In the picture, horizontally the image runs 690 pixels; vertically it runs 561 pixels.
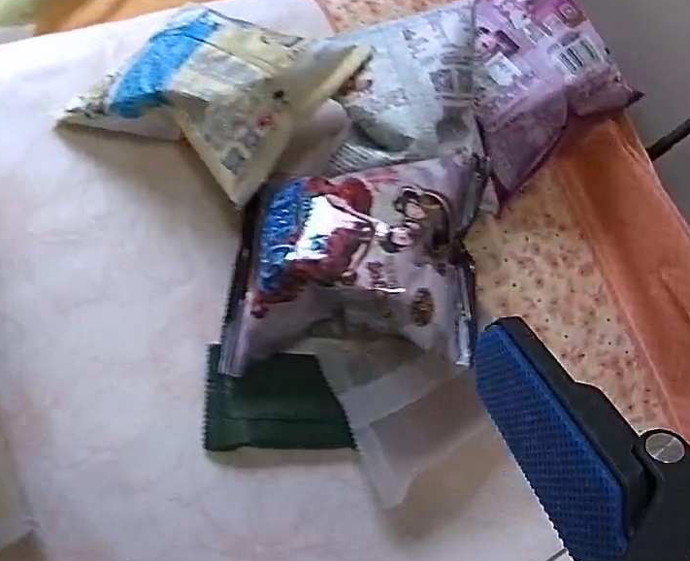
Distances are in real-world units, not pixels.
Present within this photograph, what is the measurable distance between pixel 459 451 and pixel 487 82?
213mm

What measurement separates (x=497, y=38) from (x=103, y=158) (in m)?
0.25

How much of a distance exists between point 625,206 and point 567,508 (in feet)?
1.07

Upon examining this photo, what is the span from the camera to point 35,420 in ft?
0.83

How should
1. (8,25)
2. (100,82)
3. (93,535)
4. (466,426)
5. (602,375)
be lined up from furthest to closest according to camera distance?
1. (8,25)
2. (602,375)
3. (100,82)
4. (466,426)
5. (93,535)

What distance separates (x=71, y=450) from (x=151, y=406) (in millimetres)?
45

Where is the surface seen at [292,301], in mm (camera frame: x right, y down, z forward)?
(-23, 9, 264)

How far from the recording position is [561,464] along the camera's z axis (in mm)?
88

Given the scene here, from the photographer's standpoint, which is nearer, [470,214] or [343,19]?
[470,214]

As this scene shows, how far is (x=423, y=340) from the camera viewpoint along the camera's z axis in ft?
0.82

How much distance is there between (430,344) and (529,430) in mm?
151

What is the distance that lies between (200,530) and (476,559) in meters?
0.15

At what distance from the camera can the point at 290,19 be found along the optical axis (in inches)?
14.87

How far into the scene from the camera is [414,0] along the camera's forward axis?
16.43 inches

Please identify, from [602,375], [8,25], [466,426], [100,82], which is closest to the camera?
[466,426]

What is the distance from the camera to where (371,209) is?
10.26 inches

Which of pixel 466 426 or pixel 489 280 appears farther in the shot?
pixel 489 280

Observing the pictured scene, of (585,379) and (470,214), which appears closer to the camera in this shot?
(470,214)

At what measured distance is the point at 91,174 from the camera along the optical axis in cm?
30.1

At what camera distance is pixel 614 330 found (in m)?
0.37

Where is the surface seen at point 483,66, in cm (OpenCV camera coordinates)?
(9.0, -12.7, 34.8)

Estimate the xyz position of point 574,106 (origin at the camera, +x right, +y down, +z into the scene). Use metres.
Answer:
(0.146, -0.099, 0.343)

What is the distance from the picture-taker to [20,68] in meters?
0.31
